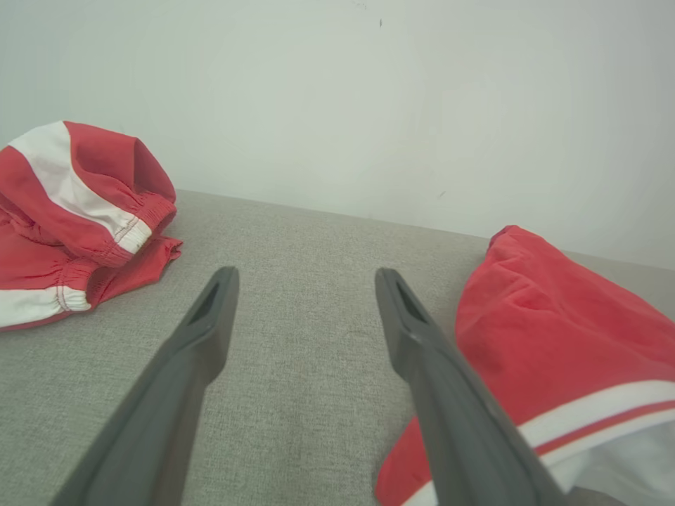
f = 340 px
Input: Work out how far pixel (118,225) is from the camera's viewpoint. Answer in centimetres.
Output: 22
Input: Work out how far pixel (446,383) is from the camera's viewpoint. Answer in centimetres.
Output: 7
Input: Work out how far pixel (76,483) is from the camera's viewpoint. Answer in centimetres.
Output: 5
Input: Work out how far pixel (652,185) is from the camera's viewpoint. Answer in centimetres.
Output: 69
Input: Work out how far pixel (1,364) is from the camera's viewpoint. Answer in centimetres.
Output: 18
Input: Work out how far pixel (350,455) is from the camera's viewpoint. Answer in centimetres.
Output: 19
